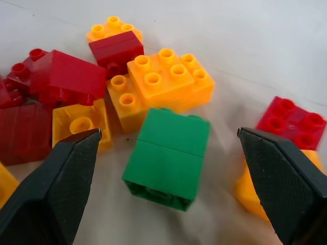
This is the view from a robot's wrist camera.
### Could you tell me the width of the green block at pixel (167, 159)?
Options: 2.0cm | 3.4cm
3.4cm

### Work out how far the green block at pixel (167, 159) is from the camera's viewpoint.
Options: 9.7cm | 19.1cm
9.7cm

